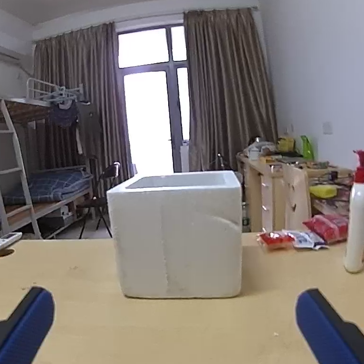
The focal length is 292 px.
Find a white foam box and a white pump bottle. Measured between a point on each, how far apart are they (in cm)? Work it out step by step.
White foam box: pixel (178, 235), depth ≈ 37.7 cm
White pump bottle: pixel (358, 232), depth ≈ 39.2 cm
Gap across the image ≈ 28.5 cm
Depth gap = 39.2 - 37.7 = 1.5 cm
Distance = sqrt(gap across the image^2 + depth gap^2) = sqrt(28.5^2 + 1.5^2) = 28.5 cm
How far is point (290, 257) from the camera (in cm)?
50.4
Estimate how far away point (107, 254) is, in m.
0.598
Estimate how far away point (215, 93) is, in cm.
350.8
